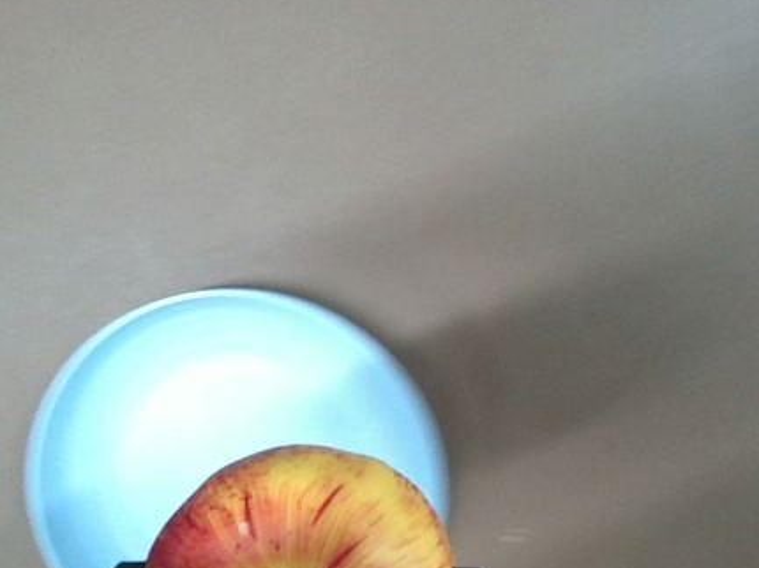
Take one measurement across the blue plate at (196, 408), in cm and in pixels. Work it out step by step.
Real size ≈ 19.2 cm
Opposite edges: (24, 474), (413, 386)
Size in the image = √((413 − 24)² + (474 − 386)²) = 399 px
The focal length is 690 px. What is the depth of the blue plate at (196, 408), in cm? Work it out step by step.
Depth = focal length × real size ÷ size in the image = 690 × 19.2 ÷ 399 = 33.2 cm
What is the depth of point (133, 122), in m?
0.32
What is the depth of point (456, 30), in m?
0.31
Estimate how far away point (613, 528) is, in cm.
35.4
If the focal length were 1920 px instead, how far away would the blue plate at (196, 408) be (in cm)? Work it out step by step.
Depth = focal length × real size ÷ size in the image = 1920 × 19.2 ÷ 399 = 92.4 cm
